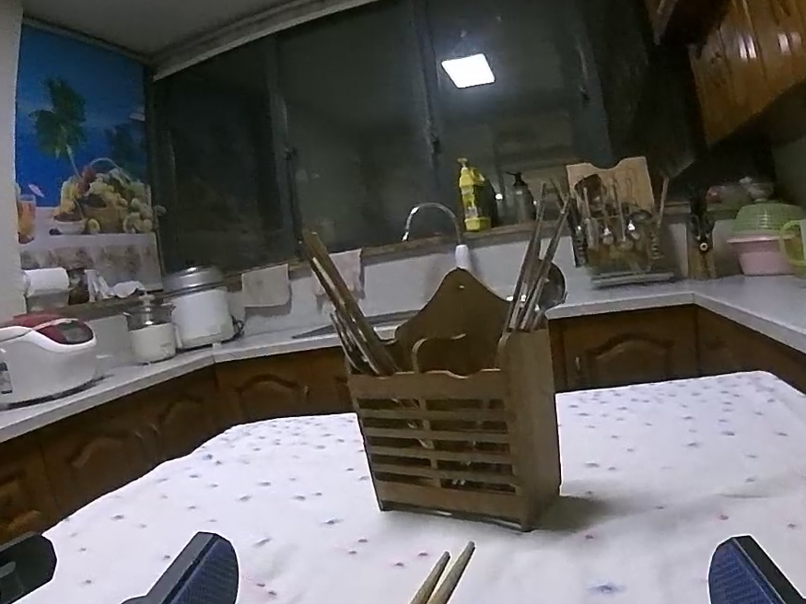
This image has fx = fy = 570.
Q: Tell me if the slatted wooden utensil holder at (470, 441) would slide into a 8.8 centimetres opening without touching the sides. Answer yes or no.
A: No.
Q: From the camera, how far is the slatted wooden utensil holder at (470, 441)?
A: 40.1 centimetres.
